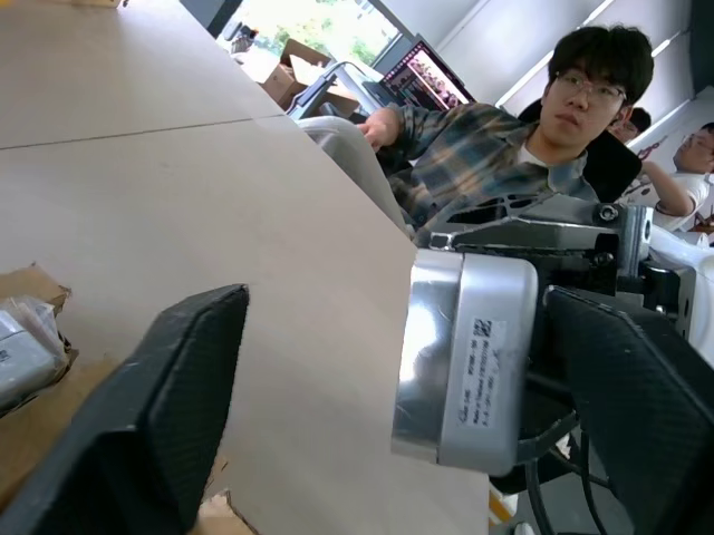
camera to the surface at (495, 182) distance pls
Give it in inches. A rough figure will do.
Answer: It's roughly 37 in from the lens.
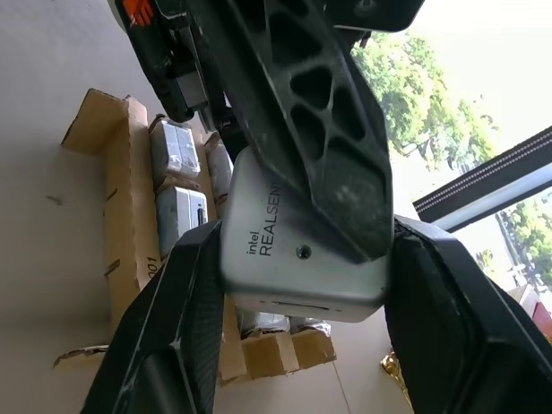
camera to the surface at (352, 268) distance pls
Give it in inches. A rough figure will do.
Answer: It's roughly 3 in from the lens.
